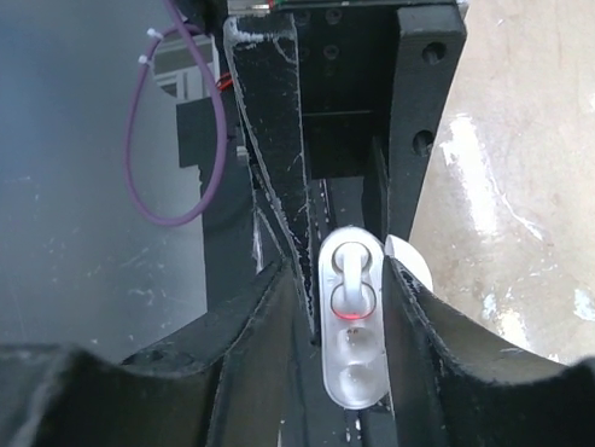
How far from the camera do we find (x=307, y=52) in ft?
0.519

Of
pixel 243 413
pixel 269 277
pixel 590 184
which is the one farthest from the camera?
pixel 590 184

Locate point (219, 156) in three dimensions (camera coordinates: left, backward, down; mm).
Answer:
(61, -377, -53)

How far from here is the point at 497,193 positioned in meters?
0.371

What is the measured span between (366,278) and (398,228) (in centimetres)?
2.3

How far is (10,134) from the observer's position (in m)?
0.498

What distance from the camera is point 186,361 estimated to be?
0.231 feet

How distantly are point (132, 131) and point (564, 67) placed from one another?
0.398 metres

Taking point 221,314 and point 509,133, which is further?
point 509,133

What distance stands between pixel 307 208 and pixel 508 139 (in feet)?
0.918

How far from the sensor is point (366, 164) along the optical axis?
19.8cm

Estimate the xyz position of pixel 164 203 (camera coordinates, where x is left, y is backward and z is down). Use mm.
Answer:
(118, -435, -18)

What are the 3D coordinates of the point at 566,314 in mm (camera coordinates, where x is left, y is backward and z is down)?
(-200, -336, 68)

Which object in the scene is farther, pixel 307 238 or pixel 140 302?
pixel 140 302

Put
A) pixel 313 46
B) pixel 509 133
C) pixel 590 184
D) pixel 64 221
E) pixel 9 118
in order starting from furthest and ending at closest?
pixel 9 118 → pixel 64 221 → pixel 509 133 → pixel 590 184 → pixel 313 46

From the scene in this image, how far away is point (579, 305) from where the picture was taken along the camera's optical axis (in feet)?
1.102

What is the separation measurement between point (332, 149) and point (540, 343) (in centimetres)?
24.2

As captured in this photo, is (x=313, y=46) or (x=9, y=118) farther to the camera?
(x=9, y=118)

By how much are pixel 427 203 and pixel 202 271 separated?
197 millimetres

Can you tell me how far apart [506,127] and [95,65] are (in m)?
0.405

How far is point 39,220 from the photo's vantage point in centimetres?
46.2

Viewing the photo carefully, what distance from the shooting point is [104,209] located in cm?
44.9

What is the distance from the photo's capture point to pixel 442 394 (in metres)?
0.064
